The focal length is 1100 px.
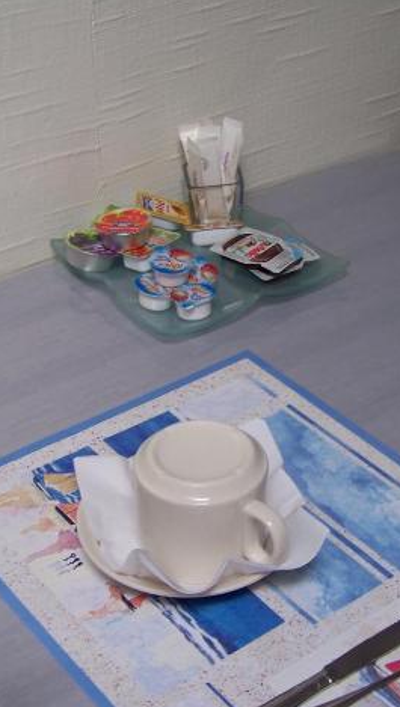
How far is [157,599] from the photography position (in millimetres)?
776

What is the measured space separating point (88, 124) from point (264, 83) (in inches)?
9.7

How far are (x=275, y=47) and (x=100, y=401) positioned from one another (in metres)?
0.53

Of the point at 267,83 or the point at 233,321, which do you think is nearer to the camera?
the point at 233,321

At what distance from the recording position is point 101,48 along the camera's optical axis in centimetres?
112

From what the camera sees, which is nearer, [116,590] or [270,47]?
[116,590]

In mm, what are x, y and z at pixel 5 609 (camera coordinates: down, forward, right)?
(179, 775, -135)

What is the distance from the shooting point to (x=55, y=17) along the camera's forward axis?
107cm

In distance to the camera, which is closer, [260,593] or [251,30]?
[260,593]

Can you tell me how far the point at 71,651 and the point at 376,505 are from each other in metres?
0.26

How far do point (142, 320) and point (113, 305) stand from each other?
0.17 feet

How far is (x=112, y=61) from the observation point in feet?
3.72

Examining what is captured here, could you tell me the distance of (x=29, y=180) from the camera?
3.74 ft

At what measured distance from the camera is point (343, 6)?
1.31m

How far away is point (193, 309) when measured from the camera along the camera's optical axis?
1.06 metres

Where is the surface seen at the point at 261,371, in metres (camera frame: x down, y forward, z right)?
(0.02, 1.01, 0.06)

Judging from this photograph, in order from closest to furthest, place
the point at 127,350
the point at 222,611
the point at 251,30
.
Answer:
1. the point at 222,611
2. the point at 127,350
3. the point at 251,30

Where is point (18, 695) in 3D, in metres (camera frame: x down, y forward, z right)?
(0.22, 0.72, -0.12)

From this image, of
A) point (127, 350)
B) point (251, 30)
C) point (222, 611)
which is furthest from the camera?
point (251, 30)

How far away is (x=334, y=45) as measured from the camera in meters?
1.33

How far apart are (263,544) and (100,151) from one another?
21.9 inches

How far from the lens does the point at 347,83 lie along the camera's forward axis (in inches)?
54.1

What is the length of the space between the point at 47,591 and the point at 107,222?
47 cm
